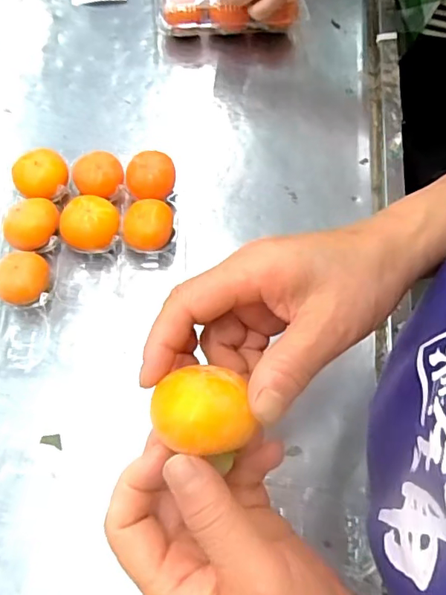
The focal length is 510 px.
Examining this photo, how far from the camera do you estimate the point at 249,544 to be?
0.699 ft

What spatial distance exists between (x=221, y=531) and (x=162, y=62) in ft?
1.735

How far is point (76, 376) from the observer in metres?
0.439

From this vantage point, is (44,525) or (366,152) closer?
(44,525)

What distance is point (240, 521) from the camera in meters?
0.217

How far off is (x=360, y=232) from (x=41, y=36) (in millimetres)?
505

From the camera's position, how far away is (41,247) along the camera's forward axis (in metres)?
0.448

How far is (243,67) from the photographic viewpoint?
579mm

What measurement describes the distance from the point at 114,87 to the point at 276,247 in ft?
1.320

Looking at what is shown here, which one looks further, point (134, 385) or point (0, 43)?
point (0, 43)

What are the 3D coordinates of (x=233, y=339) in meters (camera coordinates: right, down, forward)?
(0.005, 0.022, 0.286)

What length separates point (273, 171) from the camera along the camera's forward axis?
521 mm

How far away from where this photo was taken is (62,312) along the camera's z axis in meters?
0.449

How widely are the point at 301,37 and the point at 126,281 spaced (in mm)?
378

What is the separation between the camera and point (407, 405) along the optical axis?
0.275 meters

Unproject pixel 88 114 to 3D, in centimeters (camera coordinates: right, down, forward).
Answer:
(-14.9, -20.3, 53.8)

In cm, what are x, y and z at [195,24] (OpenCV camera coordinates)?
(-3.3, -31.1, 55.4)

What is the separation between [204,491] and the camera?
0.222 m

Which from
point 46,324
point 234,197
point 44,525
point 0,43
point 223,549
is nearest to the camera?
point 223,549

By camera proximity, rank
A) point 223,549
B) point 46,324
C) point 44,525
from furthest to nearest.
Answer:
point 46,324 > point 44,525 > point 223,549

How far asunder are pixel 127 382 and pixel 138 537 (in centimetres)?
22.4

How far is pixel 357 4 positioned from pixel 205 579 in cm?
64.5
